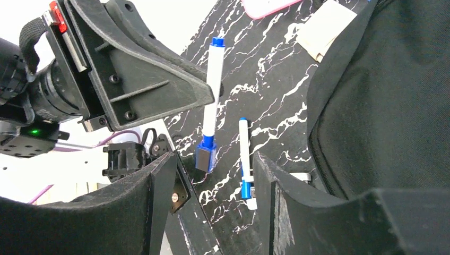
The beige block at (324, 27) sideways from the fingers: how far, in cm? Probably 16.7 cm right.
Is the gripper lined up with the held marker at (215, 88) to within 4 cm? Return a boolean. true
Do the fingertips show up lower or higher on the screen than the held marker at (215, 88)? The fingertips are lower in the photo.
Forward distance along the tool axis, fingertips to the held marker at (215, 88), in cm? 3.9 cm forward.
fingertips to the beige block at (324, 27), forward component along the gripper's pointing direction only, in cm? 26.9 cm or so.
